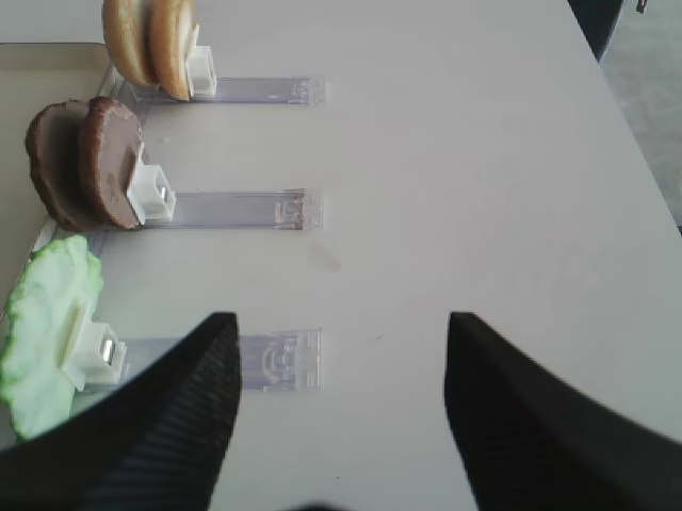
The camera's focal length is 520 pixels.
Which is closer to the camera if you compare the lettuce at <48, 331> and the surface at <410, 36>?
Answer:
The lettuce at <48, 331> sits closer.
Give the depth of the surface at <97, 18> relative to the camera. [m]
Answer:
It's 0.567 m away.
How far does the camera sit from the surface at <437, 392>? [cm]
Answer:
The surface at <437, 392> sits about 32.7 cm away.
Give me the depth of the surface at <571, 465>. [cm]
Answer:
Somewhere near 6.2 cm.
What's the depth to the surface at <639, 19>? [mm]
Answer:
1970 mm, roughly.
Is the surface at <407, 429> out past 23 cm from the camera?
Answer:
yep
